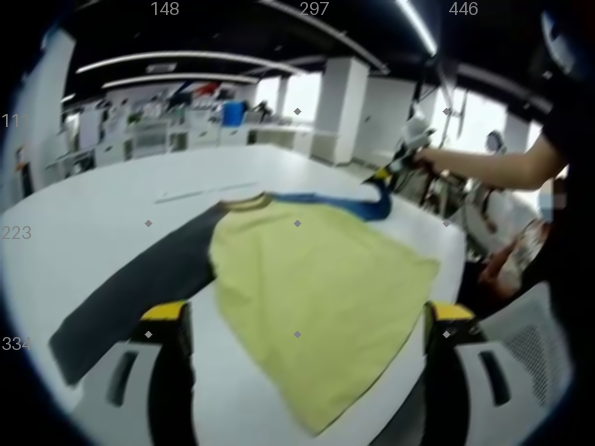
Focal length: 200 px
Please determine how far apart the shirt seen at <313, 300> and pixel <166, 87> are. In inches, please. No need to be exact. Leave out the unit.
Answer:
285
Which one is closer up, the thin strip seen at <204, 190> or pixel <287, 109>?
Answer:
thin strip seen at <204, 190>
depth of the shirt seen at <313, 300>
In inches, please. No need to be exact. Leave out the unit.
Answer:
10
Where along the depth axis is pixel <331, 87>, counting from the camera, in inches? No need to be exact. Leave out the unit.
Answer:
151
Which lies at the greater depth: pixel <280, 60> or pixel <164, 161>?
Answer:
pixel <280, 60>
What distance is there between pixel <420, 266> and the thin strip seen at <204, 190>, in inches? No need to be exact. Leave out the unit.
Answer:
21
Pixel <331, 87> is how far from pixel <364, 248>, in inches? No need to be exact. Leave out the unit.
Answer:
187
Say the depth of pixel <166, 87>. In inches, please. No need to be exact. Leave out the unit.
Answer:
167
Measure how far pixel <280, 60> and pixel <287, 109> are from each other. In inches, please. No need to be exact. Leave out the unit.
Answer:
65
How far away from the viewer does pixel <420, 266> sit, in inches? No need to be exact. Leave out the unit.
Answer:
13
